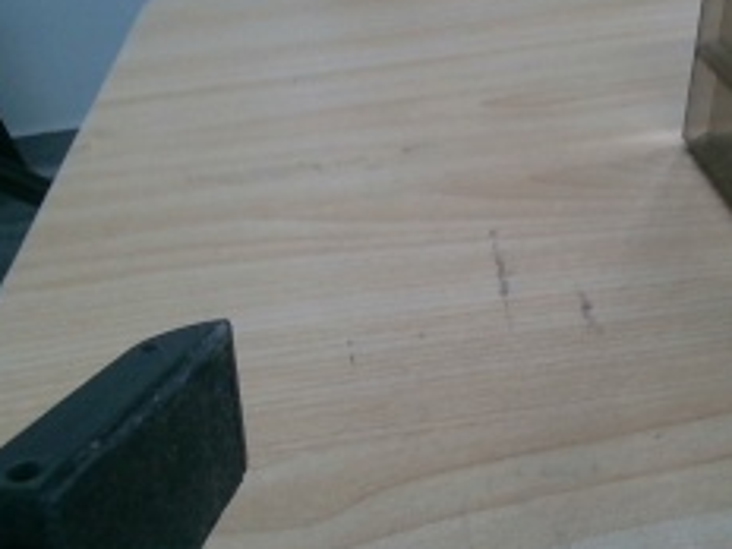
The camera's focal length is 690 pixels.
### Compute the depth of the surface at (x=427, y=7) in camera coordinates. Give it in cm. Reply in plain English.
34.6 cm or so.

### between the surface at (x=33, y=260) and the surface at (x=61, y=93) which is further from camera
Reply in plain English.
The surface at (x=61, y=93), by depth.

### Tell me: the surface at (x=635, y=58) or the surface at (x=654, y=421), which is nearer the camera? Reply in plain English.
The surface at (x=654, y=421), I think.

